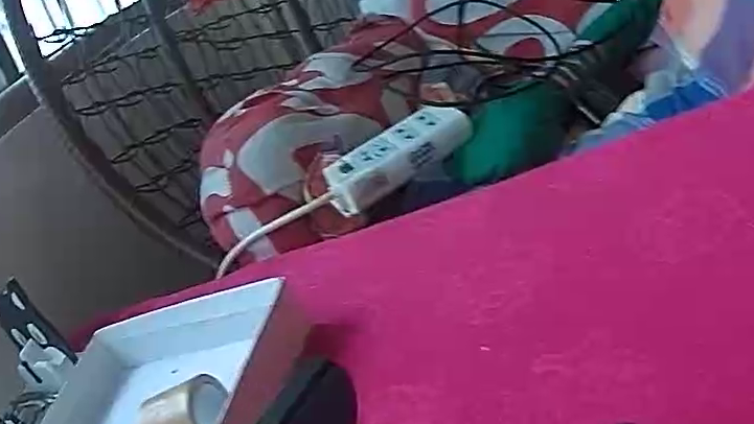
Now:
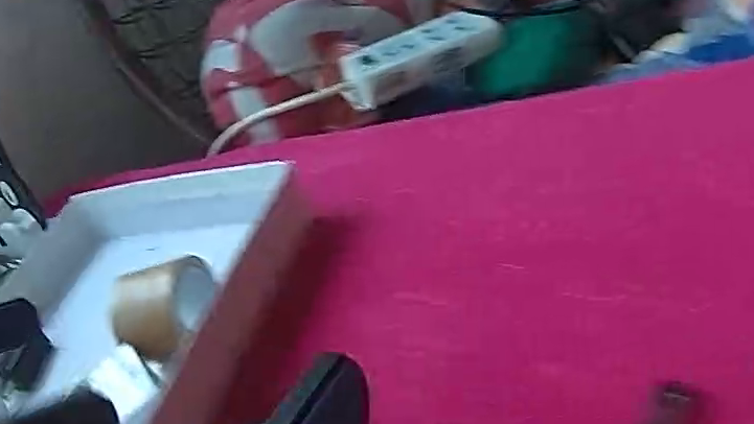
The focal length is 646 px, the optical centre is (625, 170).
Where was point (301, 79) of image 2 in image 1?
[291, 194]
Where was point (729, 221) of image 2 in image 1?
[683, 274]
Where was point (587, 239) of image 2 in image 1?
[554, 311]
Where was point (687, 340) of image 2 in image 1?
[648, 396]
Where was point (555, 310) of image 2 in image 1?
[528, 383]
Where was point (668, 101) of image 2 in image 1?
[624, 164]
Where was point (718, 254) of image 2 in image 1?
[674, 307]
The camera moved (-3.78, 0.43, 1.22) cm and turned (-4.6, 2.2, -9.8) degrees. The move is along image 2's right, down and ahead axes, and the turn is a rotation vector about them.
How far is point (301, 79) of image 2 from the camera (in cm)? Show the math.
Match in image 1: (291, 194)
Lens distortion: too large to triangulate
Depth by eye ≈ 47.1 cm
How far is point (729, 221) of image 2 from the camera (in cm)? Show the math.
Match in image 1: (683, 274)
Lens distortion: small
With the camera's turn undone = (683, 274) rotated by (4.6, -2.2, 9.8) degrees = (644, 228)
Parallax in x = 644 − 729 = -85 px
Pixels from centre = 644 − 625 = 19 px
Depth = (focal length × move right − pixels from centre × move ahead) / parallax = (646 × (-3.78) − 19 × 1.22) / (-85) = (-2441.88 − 23.18) / (-85) = -2465.06 / (-85) = 29.0 cm
